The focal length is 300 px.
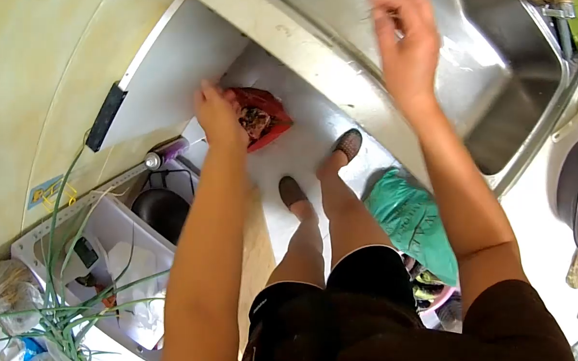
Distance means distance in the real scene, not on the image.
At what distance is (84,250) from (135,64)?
22.97 inches

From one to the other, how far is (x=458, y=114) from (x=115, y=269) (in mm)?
973

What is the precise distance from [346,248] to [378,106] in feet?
1.205

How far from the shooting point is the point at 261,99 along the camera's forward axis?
42.82 inches

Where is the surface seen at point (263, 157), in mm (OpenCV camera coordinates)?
(-114, -100, 1297)

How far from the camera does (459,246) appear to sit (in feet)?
1.078

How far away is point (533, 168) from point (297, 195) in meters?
0.915

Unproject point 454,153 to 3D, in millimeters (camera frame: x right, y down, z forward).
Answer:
(182, -29, 291)

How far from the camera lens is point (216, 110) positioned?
1.324ft

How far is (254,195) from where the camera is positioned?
1205 millimetres

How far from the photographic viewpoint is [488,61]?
0.546 metres

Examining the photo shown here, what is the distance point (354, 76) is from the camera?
405 millimetres

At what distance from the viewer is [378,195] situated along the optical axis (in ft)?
3.749

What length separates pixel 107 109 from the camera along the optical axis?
1.581ft

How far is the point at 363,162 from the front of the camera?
47.27 inches

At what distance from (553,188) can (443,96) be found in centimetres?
33.3

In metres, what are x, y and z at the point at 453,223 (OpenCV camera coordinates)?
(0.202, 0.056, 0.325)

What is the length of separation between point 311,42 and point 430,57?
19.4cm
